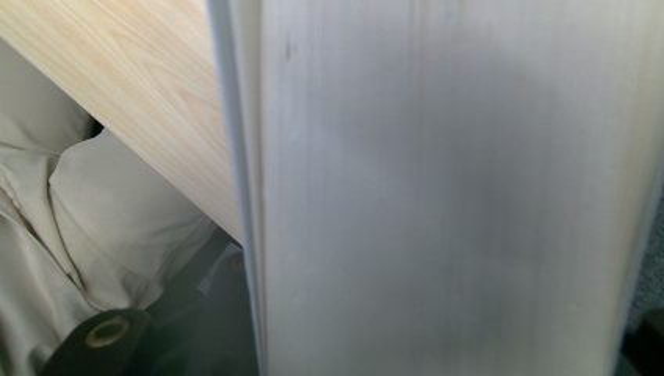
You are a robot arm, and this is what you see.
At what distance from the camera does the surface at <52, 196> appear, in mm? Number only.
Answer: 398
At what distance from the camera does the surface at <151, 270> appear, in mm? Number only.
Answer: 417
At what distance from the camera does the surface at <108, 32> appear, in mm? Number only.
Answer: 311
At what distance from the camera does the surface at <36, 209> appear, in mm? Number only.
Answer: 387
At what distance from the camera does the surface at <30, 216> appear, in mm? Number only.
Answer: 384
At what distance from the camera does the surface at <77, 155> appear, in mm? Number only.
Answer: 417
